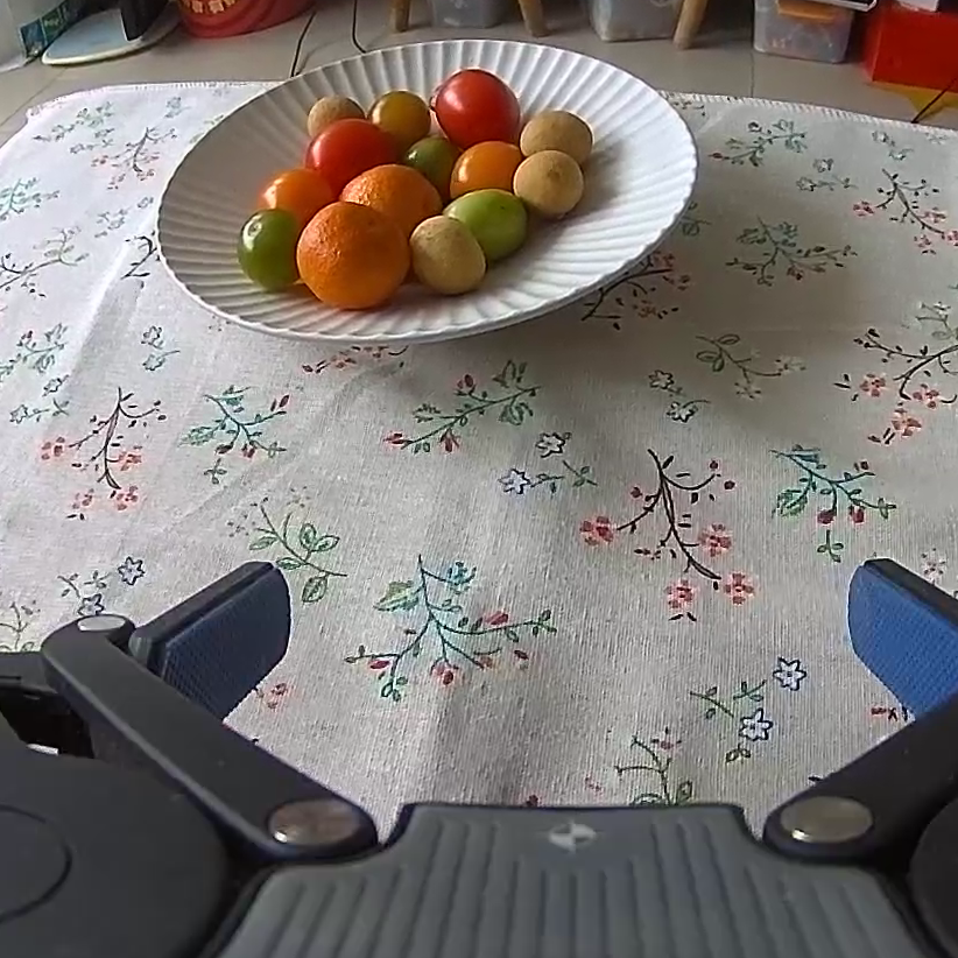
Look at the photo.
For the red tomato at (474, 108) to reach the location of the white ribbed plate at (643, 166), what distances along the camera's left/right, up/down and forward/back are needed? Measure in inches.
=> Right: 2.6 inches / down: 1.1 inches / back: 0.6 inches.
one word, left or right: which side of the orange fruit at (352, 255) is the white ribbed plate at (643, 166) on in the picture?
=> Right.
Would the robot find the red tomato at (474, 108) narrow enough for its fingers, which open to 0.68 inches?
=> Nope.
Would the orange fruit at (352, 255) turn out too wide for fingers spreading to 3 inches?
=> Nope.
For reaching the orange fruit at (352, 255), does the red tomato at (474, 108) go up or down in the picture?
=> Down.
